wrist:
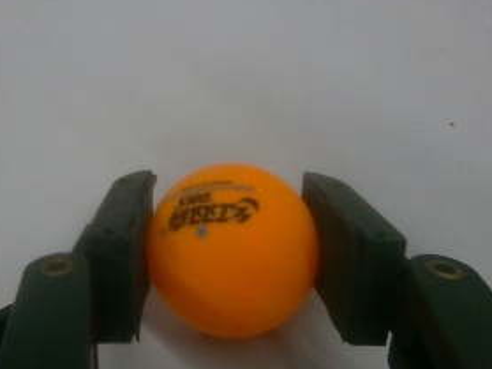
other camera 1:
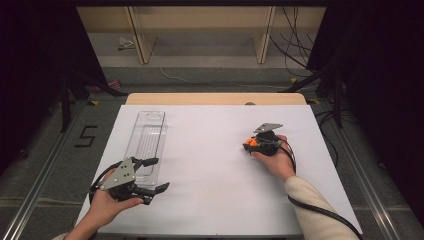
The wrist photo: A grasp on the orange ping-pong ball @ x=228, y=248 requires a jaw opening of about 35 mm.
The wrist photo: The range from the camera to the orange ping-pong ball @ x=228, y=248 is 68 mm.
